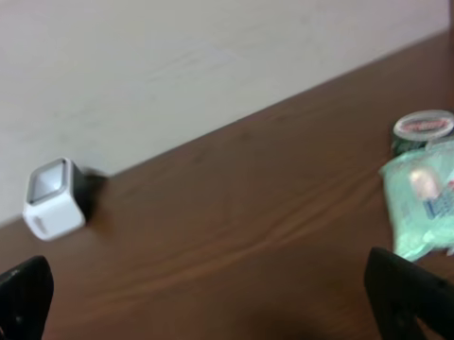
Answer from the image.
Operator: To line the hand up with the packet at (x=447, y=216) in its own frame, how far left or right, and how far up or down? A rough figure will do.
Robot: Move 19 cm right and 6 cm down.
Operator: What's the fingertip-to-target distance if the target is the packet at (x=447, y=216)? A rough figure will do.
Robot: Something like 24 cm.
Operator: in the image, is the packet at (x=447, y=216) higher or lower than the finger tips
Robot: In the image, the packet at (x=447, y=216) appears higher than the finger tips.
